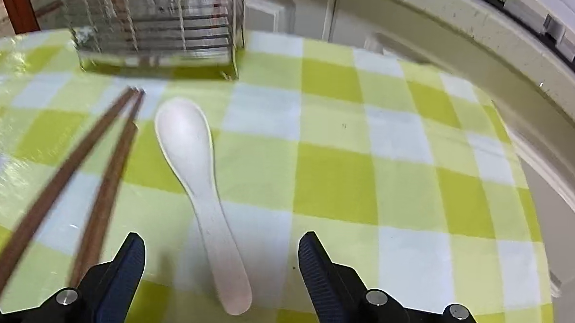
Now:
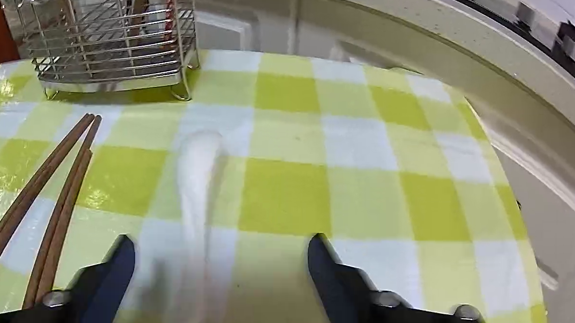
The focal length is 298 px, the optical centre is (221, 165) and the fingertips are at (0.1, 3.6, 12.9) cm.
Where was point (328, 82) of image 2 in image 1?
[369, 73]
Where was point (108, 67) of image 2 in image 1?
[154, 41]
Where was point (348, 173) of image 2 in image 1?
[390, 164]
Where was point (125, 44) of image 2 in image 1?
[175, 19]
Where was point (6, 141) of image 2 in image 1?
[38, 112]
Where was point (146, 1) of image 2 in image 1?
out of view
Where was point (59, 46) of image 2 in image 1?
[96, 17]
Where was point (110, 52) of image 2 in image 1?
[158, 26]
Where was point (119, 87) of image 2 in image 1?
[163, 61]
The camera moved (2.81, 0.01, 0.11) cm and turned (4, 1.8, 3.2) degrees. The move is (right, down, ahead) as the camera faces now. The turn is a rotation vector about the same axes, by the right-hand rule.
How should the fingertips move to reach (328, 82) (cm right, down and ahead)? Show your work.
Match in image 1: (369, 73)
Lens distortion: too large to triangulate
Depth by eye ≈ 26.9 cm
Right of the camera ≈ 10.4 cm
Down from the camera ≈ -8.1 cm
Offset = (right, down, depth) - fingertips = (10.4, -8.1, 26.9) - (0.1, 3.6, 12.9) = (10.3, -11.7, 14.0) cm
Would closing now pinch that exact spot? no
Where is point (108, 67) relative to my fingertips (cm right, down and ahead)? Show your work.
Match in image 1: (154, 41)
Lens distortion: too large to triangulate
Depth by eye ≈ 22.8 cm
Right of the camera ≈ -9.5 cm
Down from the camera ≈ -8.2 cm
Offset = (right, down, depth) - fingertips = (-9.5, -8.2, 22.8) - (0.1, 3.6, 12.9) = (-9.6, -11.8, 9.9) cm
Would closing now pinch that exact spot? no
